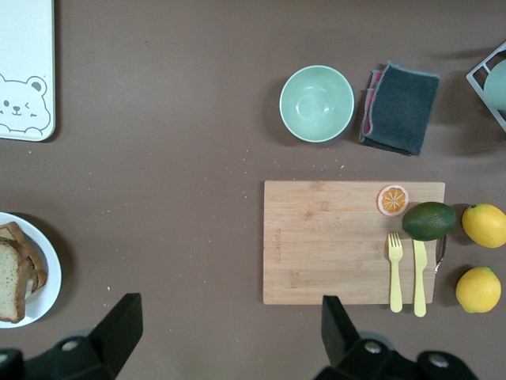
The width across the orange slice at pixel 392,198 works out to six centimetres.
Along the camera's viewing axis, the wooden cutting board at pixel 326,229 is fifty-six centimetres out.
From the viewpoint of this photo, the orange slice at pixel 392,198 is fifty-five centimetres away.
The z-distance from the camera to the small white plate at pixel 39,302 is fifty-seven centimetres.
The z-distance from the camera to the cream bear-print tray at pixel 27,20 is fifty-two centimetres.
